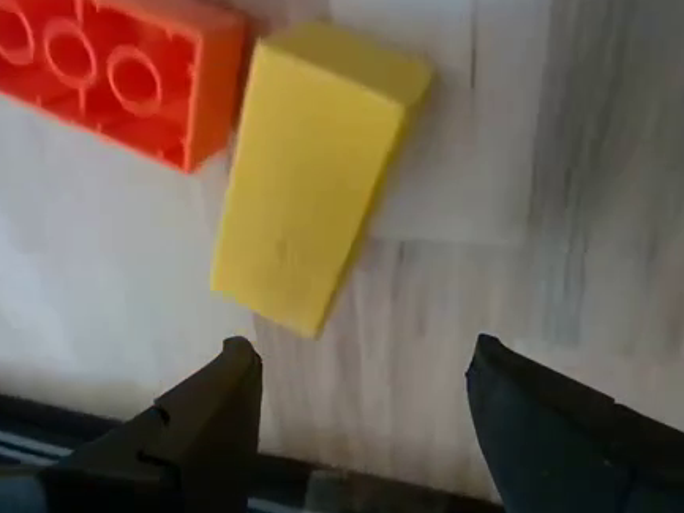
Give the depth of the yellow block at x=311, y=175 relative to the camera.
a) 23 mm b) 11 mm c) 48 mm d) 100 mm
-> d) 100 mm
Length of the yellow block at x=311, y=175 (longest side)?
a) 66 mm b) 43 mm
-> a) 66 mm
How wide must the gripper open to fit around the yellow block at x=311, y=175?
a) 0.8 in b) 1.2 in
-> b) 1.2 in
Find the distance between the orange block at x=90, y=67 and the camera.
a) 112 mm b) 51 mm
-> a) 112 mm
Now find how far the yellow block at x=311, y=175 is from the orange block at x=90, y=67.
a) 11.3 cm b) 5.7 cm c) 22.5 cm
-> b) 5.7 cm
